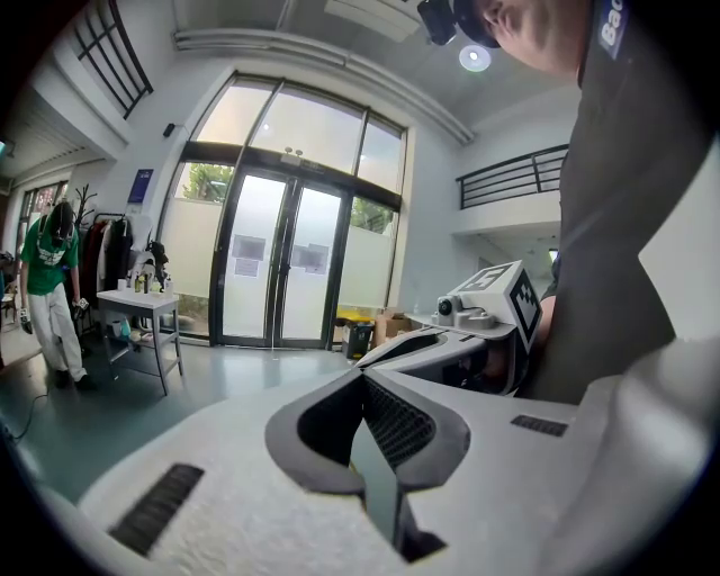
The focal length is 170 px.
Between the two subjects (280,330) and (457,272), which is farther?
(457,272)

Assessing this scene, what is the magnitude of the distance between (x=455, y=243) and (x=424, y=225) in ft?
2.848

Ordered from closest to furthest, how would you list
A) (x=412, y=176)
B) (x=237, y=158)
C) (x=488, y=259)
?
(x=237, y=158), (x=412, y=176), (x=488, y=259)

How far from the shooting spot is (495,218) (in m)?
2.234

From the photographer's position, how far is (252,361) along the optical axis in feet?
5.713

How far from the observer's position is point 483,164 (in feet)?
8.270

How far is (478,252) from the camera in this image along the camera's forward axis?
3467 millimetres

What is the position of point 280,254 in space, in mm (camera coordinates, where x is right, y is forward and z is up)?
(-1084, 2129, 444)

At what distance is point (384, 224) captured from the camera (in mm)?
2771

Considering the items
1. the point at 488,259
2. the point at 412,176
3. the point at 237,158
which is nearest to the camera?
the point at 237,158

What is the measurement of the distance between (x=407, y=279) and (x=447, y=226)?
1.387 m

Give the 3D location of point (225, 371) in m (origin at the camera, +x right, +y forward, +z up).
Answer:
(-1.438, 1.406, -0.890)

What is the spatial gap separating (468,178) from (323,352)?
425.4 centimetres

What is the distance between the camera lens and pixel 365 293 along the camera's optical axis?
2.699 metres

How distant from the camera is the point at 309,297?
2.369 meters

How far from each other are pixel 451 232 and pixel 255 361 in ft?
12.444

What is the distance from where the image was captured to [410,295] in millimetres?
2714

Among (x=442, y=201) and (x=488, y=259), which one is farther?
(x=488, y=259)

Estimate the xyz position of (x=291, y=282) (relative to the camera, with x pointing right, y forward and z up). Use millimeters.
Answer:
(-960, 2241, 68)

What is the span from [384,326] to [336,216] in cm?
173.2

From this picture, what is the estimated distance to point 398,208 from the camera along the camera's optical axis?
275.7 cm

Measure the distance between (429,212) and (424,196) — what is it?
289 millimetres
